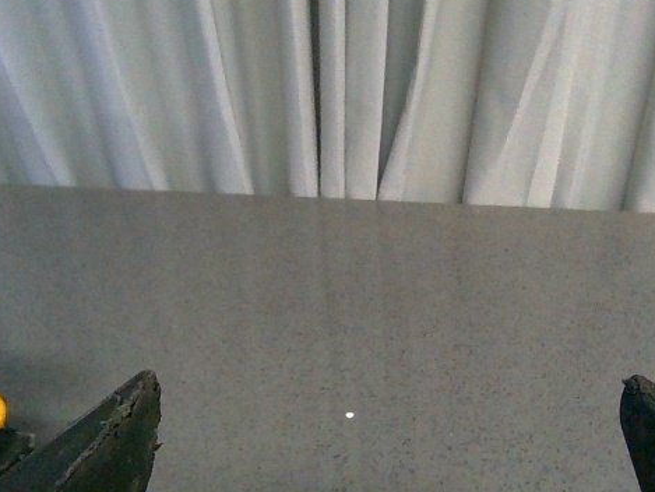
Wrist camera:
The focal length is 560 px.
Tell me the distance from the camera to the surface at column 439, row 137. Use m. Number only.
0.646
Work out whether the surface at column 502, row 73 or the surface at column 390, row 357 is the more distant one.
surface at column 502, row 73
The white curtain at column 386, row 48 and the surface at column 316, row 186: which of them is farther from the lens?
surface at column 316, row 186
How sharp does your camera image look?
Slightly soft and grainy
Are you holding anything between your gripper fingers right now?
No, there is nothing held between my fingers.
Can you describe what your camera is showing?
I see a mostly bare grey speckled surface with a small white dot on it, pale curtains hanging behind it, dark gripper fingers at the lower corners, and a bit of something orange at the left edge.
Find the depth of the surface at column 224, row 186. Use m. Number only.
0.729
